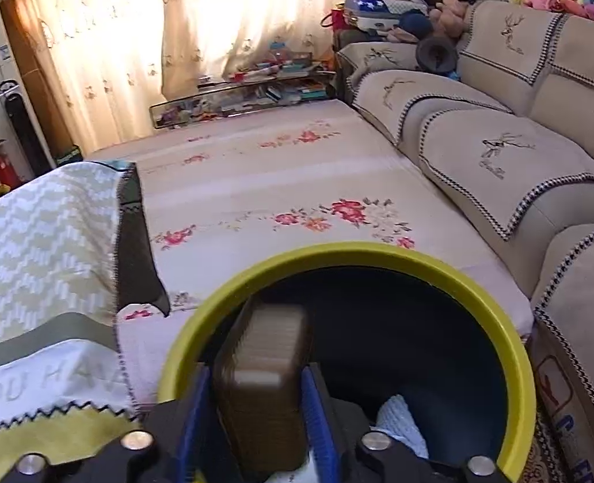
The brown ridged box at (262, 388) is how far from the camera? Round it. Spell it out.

eleven centimetres

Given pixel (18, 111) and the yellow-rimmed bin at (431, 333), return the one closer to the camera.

the yellow-rimmed bin at (431, 333)

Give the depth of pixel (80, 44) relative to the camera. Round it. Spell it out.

two hundred four centimetres

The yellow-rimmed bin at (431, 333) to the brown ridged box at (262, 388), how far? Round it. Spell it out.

twenty centimetres

